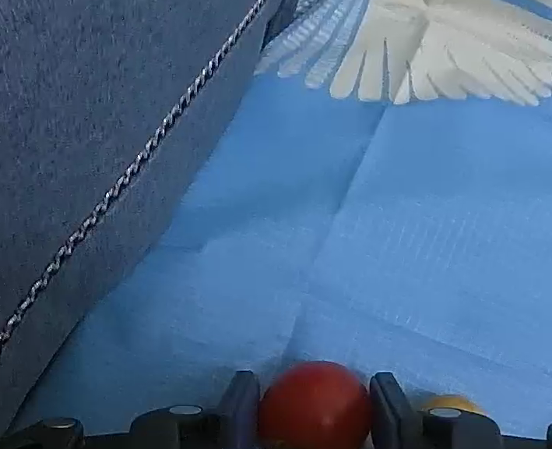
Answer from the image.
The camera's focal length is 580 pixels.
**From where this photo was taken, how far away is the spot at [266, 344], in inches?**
7.4 inches

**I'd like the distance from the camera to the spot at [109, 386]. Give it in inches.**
6.9 inches

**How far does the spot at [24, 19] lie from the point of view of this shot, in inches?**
4.3 inches

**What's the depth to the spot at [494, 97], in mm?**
283 millimeters

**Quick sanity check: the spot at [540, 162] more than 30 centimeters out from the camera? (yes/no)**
no

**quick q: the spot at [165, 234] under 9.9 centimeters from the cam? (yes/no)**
no

